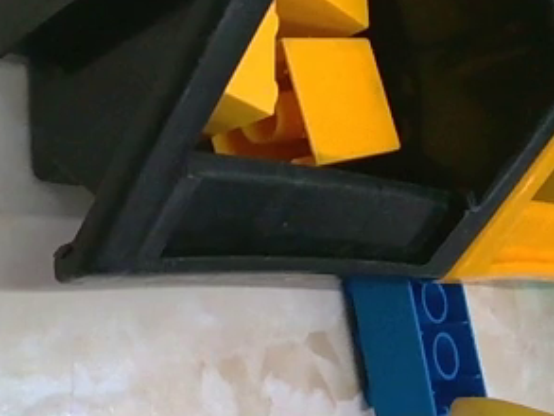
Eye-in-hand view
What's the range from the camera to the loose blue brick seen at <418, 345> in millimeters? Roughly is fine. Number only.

213

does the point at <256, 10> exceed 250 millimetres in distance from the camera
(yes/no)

no

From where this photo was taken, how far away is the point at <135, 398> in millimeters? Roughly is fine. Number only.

164

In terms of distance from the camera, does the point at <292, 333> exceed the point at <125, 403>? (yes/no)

yes

